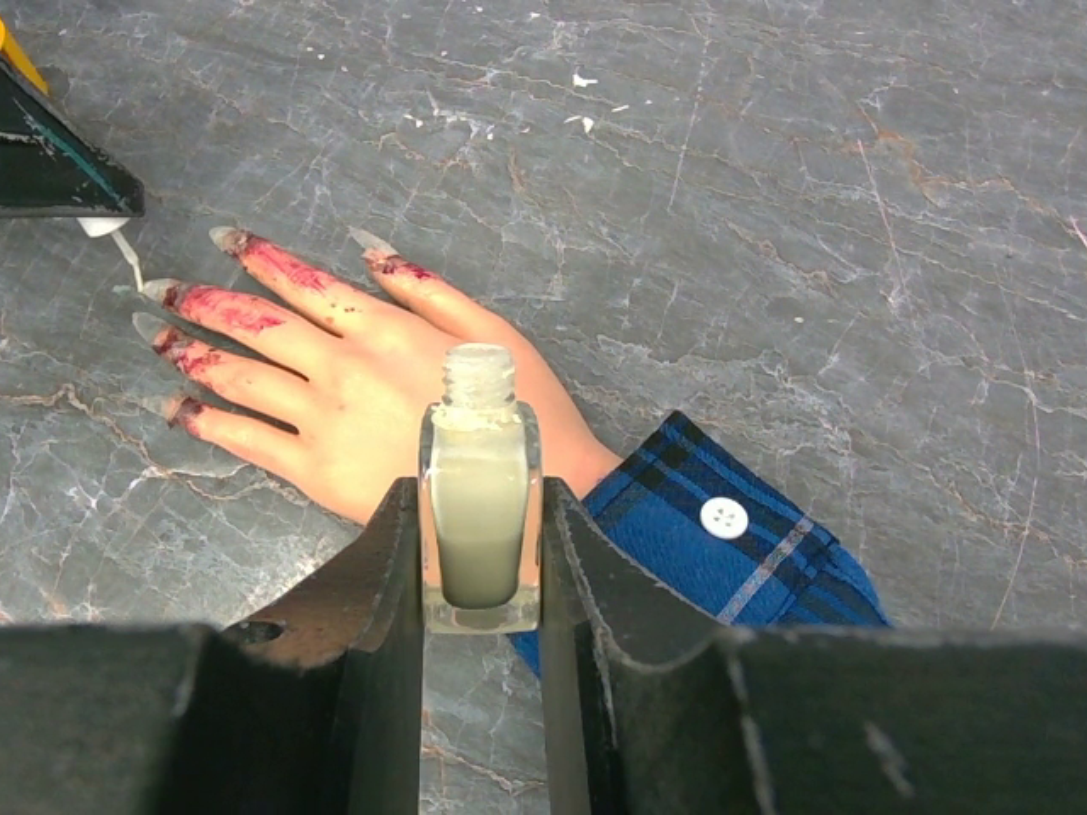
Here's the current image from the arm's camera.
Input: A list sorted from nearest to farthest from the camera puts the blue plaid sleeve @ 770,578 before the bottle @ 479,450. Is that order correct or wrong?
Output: Wrong.
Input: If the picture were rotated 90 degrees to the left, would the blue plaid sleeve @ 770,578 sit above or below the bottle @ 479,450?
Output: Above.
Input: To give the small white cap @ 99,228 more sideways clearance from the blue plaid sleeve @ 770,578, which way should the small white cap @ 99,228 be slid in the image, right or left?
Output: Left.
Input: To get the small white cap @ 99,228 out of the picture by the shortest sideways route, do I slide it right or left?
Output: Left.
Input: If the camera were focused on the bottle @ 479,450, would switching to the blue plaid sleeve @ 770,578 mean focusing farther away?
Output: Yes.
